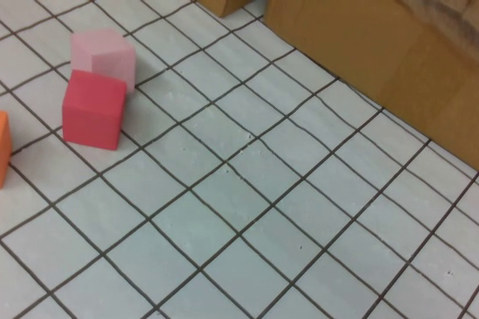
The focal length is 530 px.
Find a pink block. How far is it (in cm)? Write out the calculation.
Location: (104, 54)
Endpoints: (71, 40), (135, 67)
Apparent size = √((135 - 71)² + (67 - 40)²) = 69 px
True size ≈ 4.8 cm
Distance from the camera = focal length · true size / apparent size = 530 · 4.8 / 69 = 36.9 cm
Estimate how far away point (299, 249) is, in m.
0.363
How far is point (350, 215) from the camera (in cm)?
39.1
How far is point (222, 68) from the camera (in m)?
0.447
